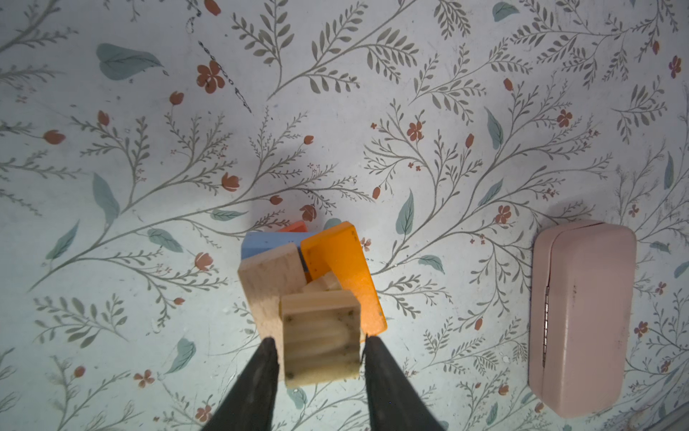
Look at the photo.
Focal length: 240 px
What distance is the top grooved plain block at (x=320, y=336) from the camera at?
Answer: The depth of the top grooved plain block at (x=320, y=336) is 8.9 cm.
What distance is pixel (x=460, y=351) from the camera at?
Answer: The depth of pixel (x=460, y=351) is 22.0 cm.
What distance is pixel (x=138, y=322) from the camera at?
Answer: The depth of pixel (x=138, y=322) is 16.3 cm.
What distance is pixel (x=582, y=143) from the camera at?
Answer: The depth of pixel (x=582, y=143) is 21.2 cm.
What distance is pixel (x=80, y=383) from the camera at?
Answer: The depth of pixel (x=80, y=383) is 16.1 cm.
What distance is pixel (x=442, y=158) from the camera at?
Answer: The depth of pixel (x=442, y=158) is 18.8 cm.
